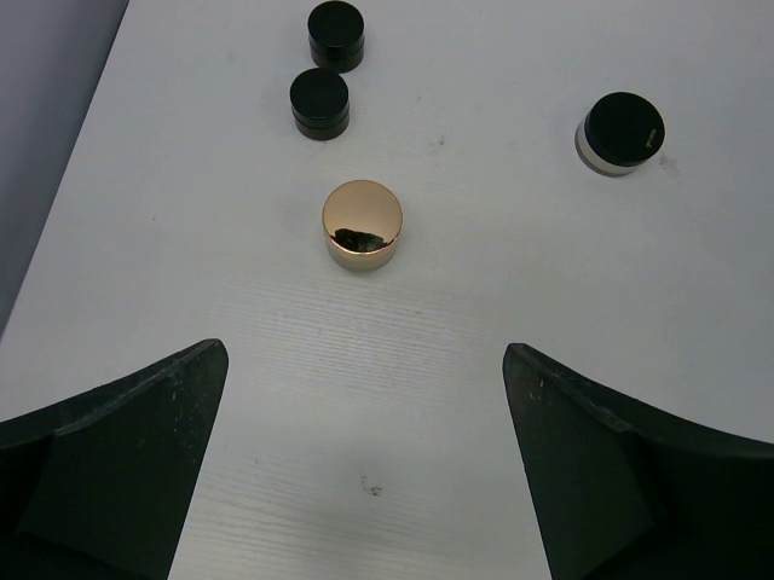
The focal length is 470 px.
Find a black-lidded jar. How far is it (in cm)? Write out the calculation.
Location: (336, 41)
Edge pixels: (308, 36), (363, 36)
Apparent size = 363 − 308 = 55 px
Physical size ≈ 4.2 cm
Distance from the camera = focal length × physical size / apparent size = 470 × 4.2 / 55 = 35.9 cm
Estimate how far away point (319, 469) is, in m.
0.33
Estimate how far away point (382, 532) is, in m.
0.32
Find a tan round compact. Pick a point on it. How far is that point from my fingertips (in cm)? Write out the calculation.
Where the fingertips would meet: pixel (364, 351), depth ≈ 14.9 cm
Tan round compact: pixel (360, 212), depth ≈ 32.0 cm
Forward = object depth − fingertip depth = 32.0 − 14.9 = 17.1 cm
Right of the fingertips ≈ -0.8 cm
Down from the fingertips ≈ -7.5 cm
Total distance = √(forward² + right² + down²) = √(17.1² + (-0.8)² + (-7.5)²) = 18.7 cm
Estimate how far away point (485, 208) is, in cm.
37.4
